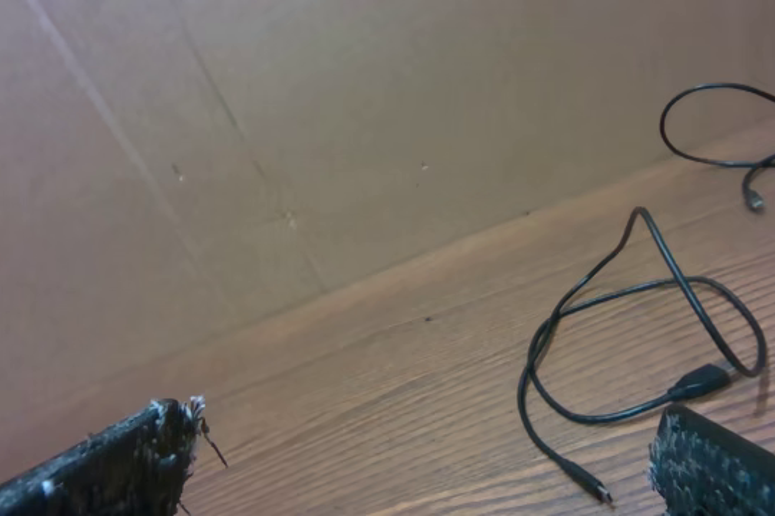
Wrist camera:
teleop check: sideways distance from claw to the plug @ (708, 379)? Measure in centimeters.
17.0 cm to the right

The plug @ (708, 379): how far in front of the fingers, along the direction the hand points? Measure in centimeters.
15.7 cm

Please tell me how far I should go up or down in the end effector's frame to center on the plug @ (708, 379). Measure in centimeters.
11.7 cm down

